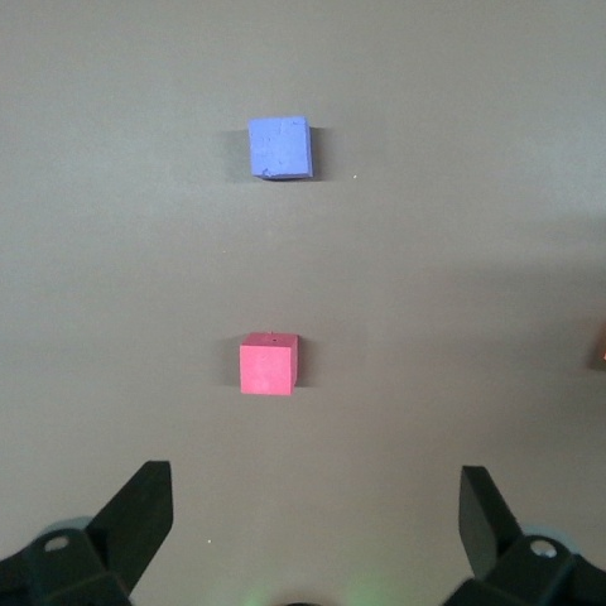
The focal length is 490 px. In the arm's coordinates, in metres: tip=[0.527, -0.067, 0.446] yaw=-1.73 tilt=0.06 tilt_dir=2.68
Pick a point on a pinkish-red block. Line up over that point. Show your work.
Pinkish-red block: pixel (269, 364)
Going straight down, the gripper lands at: (346, 303)
Offset right in the image ≈ -0.088 m
Offset up in the image ≈ -0.061 m
Image right, in the arm's axes = (cos(yaw), sin(yaw)) = (cos(-1.73), sin(-1.73)) = (-0.159, -0.987)
Image up, in the arm's axes = (-sin(yaw), cos(yaw)) = (0.987, -0.159)
Move = offset right × image right + offset up × image up = -0.088 × (-0.159, -0.987) + (-0.061) × (0.987, -0.159) = (-0.046, 0.097) m
New position = tip + move = (0.527, -0.067) + (-0.046, 0.097) = (0.481, 0.030) m
Length of the move = √((-0.046)² + 0.097²) = 0.107 m
Lined up to begin with (within 0.02 m)? 0.107 ≥ 0.02, so no
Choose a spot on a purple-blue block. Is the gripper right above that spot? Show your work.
Purple-blue block: pixel (280, 149)
Going straight down, the gripper lands at: (346, 303)
Offset right in the image ≈ -0.065 m
Offset up in the image ≈ 0.176 m
Image right, in the arm's axes = (cos(yaw), sin(yaw)) = (cos(-1.73), sin(-1.73)) = (-0.159, -0.987)
Image up, in the arm's axes = (-sin(yaw), cos(yaw)) = (0.987, -0.159)
Move = offset right × image right + offset up × image up = -0.065 × (-0.159, -0.987) + 0.176 × (0.987, -0.159) = (0.184, 0.036) m
New position = tip + move = (0.527, -0.067) + (0.184, 0.036) = (0.711, -0.031) m
Length of the move = √(0.184² + 0.036²) = 0.187 m
Lined up (within 0.02 m)? 0.187 ≥ 0.02, so no
